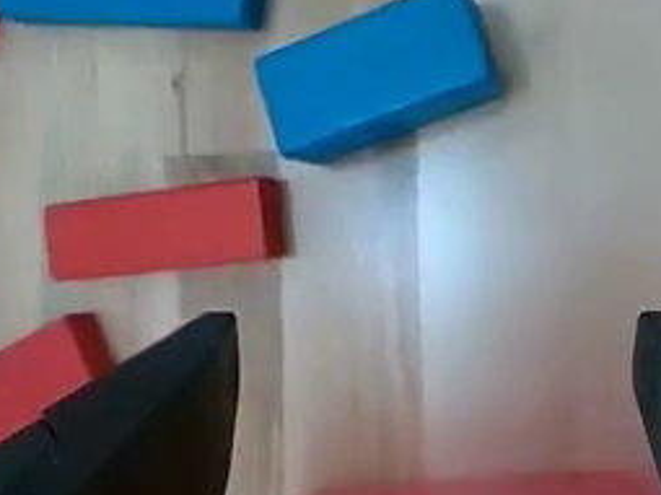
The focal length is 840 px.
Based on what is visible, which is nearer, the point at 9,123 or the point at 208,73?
the point at 208,73

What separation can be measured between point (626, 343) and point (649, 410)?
0.429 feet

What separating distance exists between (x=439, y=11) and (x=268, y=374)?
0.394ft

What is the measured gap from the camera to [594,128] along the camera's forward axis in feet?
0.747

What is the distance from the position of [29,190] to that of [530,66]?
0.171m

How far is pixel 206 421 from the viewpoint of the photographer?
0.323ft

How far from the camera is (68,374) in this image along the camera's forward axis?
0.267 meters

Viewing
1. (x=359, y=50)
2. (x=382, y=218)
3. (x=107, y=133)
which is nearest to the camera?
(x=359, y=50)

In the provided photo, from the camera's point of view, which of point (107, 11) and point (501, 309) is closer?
point (501, 309)

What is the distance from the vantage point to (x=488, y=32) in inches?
9.32

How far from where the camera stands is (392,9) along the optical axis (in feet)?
0.709

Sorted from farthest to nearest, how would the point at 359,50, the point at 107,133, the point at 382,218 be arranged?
the point at 107,133 > the point at 382,218 > the point at 359,50

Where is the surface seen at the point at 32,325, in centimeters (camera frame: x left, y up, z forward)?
(10.1, -2.6, 28.9)

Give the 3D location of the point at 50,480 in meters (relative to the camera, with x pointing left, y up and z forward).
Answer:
(0.021, -0.018, 0.066)

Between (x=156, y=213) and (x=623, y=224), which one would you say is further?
(x=156, y=213)

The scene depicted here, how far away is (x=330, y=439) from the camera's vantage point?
10.01 inches

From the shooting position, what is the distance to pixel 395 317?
0.247 meters

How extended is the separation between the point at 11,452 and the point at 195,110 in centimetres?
20.7

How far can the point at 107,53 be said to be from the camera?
278 mm

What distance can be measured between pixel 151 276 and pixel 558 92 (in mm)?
139

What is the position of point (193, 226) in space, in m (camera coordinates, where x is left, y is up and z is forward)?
(0.041, 0.006, 0.252)

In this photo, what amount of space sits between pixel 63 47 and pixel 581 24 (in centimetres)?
16.9

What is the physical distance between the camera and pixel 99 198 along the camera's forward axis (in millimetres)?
280
